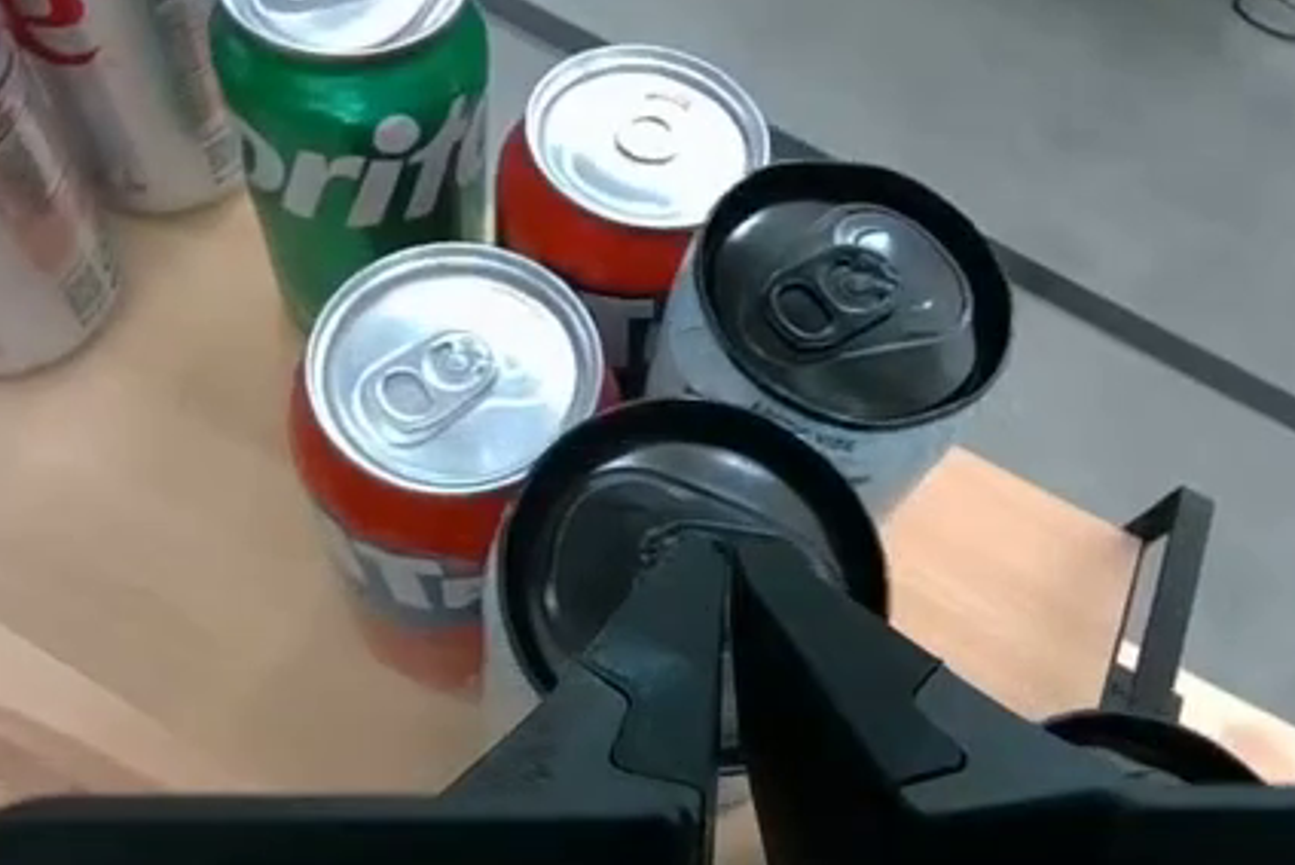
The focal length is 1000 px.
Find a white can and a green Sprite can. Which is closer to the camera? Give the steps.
White can: pixel (835, 310), depth ~ 15.8 cm
Green Sprite can: pixel (346, 35), depth ~ 21.7 cm
Comparison: 15.8 < 21.7
Closer to the camera: white can
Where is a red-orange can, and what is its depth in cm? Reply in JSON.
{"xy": [639, 139], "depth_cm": 21.6}
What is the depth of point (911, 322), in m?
0.16
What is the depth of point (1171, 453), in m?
1.58
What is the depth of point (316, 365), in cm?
17.9
